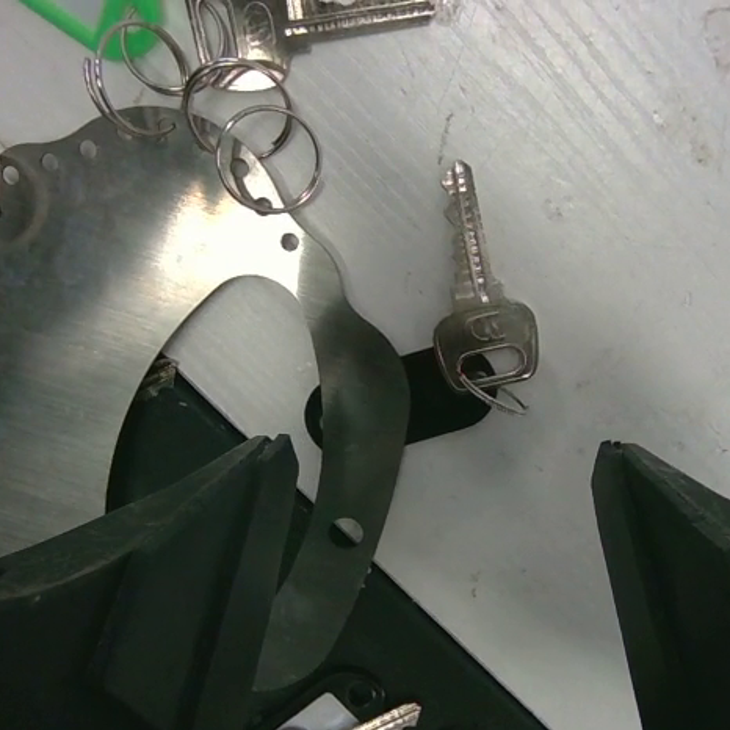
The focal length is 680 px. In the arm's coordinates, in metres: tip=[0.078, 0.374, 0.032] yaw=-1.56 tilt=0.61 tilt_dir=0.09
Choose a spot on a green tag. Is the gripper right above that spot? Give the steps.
Green tag: pixel (77, 32)
Where the gripper would land: (444, 426)
Gap right in the picture ≈ -0.081 m
Gap up in the picture ≈ 0.092 m
Picture right, in the arm's axes = (cos(yaw), sin(yaw)) = (cos(-1.56), sin(-1.56)) = (0.011, -1.000)
Picture up, in the arm's axes = (-sin(yaw), cos(yaw)) = (1.000, 0.011)
Move = gap right × picture right + gap up × picture up = -0.081 × (0.011, -1.000) + 0.092 × (1.000, 0.011) = (0.091, 0.082) m
Target = tip + move = (0.078, 0.374) + (0.091, 0.082) = (0.169, 0.456) m
Distance to move = √(0.091² + 0.082²) = 0.122 m
Lined up (within 0.02 m)? 0.122 ≥ 0.02, so no
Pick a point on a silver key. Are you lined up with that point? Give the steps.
Silver key: pixel (400, 719)
Where the gripper would land: (444, 426)
Gap right in the picture ≈ -0.013 m
Gap up in the picture ≈ -0.089 m
Picture right, in the arm's axes = (cos(yaw), sin(yaw)) = (cos(-1.56), sin(-1.56)) = (0.011, -1.000)
Picture up, in the arm's axes = (-sin(yaw), cos(yaw)) = (1.000, 0.011)
Move = gap right × picture right + gap up × picture up = -0.013 × (0.011, -1.000) + (-0.089) × (1.000, 0.011) = (-0.089, 0.012) m
Target = tip + move = (0.078, 0.374) + (-0.089, 0.012) = (-0.011, 0.386) m
Distance to move = √((-0.089)² + 0.012²) = 0.090 m
Lined up (within 0.02 m)? 0.090 ≥ 0.02, so no
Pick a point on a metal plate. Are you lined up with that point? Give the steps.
Metal plate: pixel (127, 235)
Where the gripper would land: (444, 426)
Gap right in the picture ≈ -0.075 m
Gap up in the picture ≈ 0.047 m
Picture right, in the arm's axes = (cos(yaw), sin(yaw)) = (cos(-1.56), sin(-1.56)) = (0.011, -1.000)
Picture up, in the arm's axes = (-sin(yaw), cos(yaw)) = (1.000, 0.011)
Move = gap right × picture right + gap up × picture up = -0.075 × (0.011, -1.000) + 0.047 × (1.000, 0.011) = (0.046, 0.076) m
Target = tip + move = (0.078, 0.374) + (0.046, 0.076) = (0.124, 0.450) m
Distance to move = √(0.046² + 0.076²) = 0.089 m
Lined up (within 0.02 m)? 0.089 ≥ 0.02, so no
